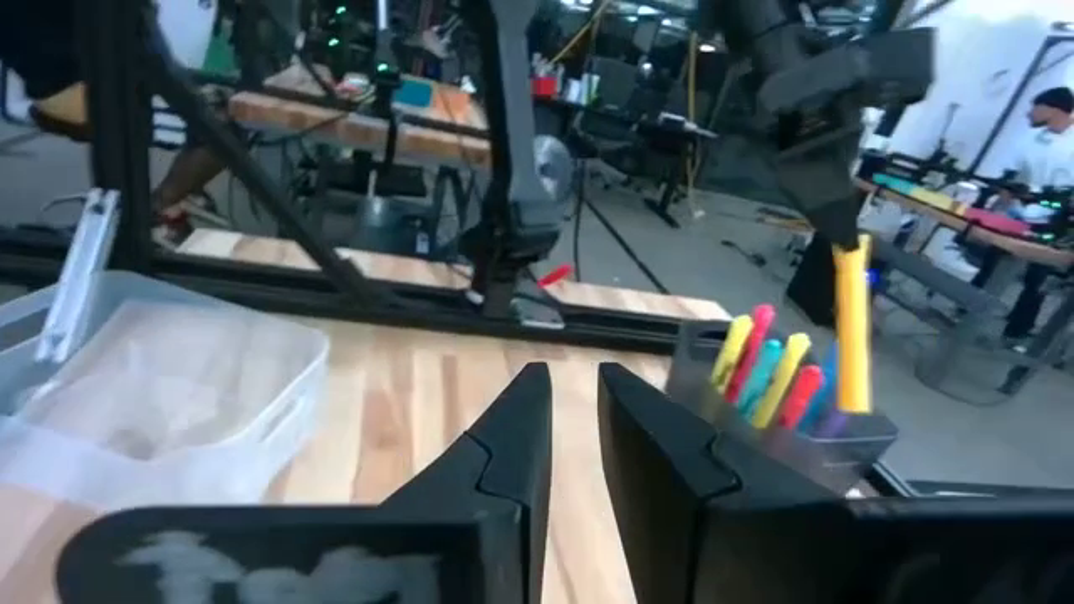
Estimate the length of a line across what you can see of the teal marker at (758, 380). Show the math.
Actual size ≈ 7.8 cm
Endpoints: (742, 415), (777, 340)
Apparent size = sqrt((777 - 742)^2 + (415 - 340)^2) = 83 px
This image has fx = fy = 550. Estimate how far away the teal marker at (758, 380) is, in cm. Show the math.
Depth = focal length * actual size / apparent size = 550 * 7.8 / 83 = 51.7 cm
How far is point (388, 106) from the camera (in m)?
1.536
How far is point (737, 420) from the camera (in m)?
0.493
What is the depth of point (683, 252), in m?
3.999
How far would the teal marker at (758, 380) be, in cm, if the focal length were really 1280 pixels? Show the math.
Depth = focal length * actual size / apparent size = 1280 * 7.8 / 83 = 120.3 cm
